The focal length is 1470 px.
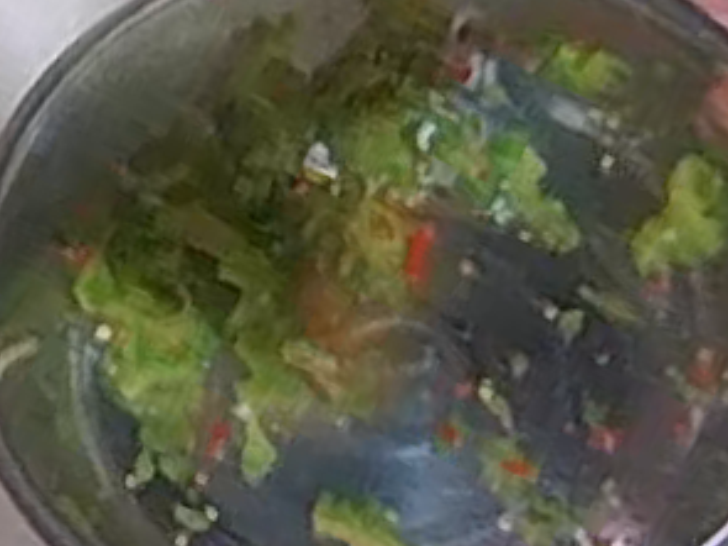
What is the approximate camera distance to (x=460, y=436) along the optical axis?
502mm

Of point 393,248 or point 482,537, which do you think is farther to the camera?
point 393,248

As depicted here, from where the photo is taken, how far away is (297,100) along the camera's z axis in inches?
21.43

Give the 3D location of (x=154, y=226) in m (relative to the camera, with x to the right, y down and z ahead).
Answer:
(-0.074, -0.017, 0.517)

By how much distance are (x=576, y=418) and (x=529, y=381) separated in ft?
0.071

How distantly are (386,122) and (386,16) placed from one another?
3.8 cm

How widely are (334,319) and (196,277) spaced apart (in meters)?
0.051

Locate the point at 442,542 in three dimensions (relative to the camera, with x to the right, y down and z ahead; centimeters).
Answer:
(2.6, 8.8, 48.0)

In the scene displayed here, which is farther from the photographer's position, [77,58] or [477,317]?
[477,317]

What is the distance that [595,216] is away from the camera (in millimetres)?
527

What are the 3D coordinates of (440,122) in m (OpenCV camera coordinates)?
(0.028, -0.056, 0.551)

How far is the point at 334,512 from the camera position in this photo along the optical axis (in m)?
0.487

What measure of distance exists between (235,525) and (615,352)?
0.469 feet

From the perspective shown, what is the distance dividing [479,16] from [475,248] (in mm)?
83

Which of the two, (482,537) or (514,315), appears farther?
(514,315)

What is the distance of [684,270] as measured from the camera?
507 mm

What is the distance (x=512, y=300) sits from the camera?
53.0cm

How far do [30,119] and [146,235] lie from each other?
67 millimetres

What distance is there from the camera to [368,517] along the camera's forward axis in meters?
0.486

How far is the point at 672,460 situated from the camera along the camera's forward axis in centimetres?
48.5

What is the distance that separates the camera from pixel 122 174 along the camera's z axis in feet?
1.696
